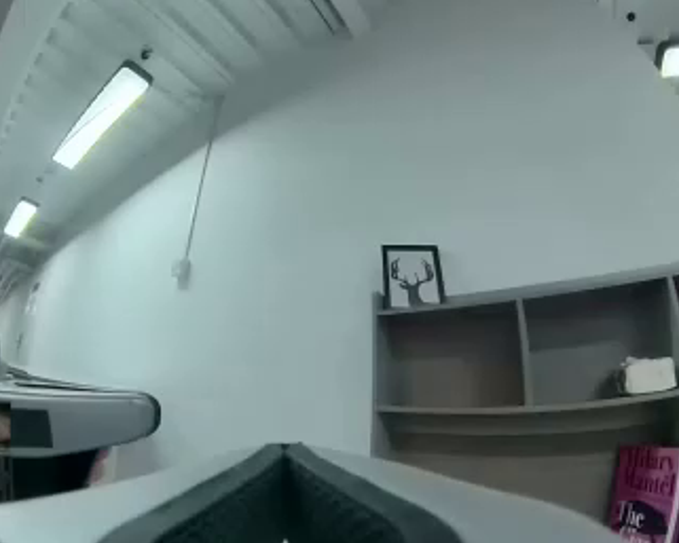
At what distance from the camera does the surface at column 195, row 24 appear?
Around 152 cm.
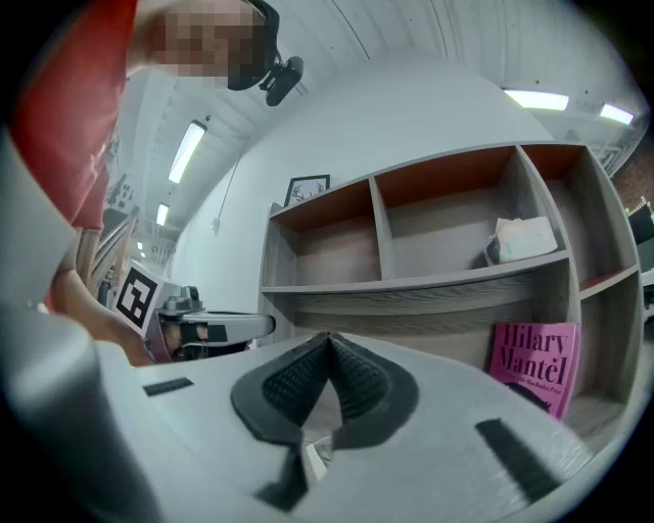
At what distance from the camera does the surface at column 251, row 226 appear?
Around 79 cm.
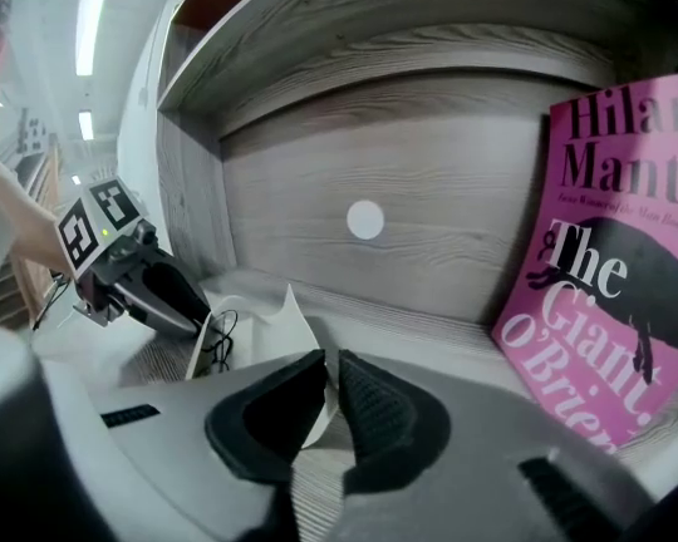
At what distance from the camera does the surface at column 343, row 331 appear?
Around 21 cm.
